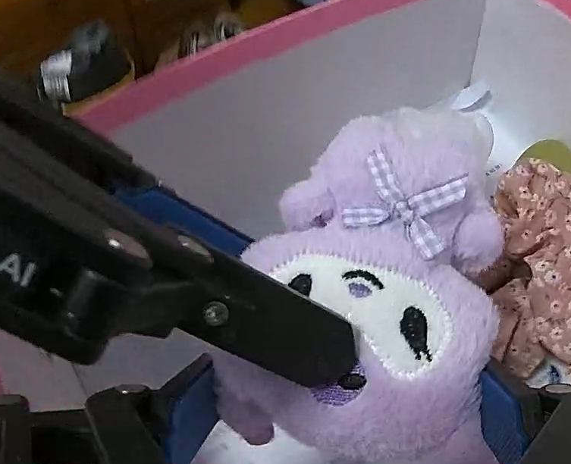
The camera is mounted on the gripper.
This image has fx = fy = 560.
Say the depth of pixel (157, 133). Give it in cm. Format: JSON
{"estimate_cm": 23.0}
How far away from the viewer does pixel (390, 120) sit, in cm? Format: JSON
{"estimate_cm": 15.7}
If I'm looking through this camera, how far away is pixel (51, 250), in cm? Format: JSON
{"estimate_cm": 7.4}
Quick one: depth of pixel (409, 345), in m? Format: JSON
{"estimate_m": 0.126}
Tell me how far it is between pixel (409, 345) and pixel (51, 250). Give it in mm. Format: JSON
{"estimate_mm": 84}
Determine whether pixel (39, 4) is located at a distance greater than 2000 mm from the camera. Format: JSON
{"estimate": false}
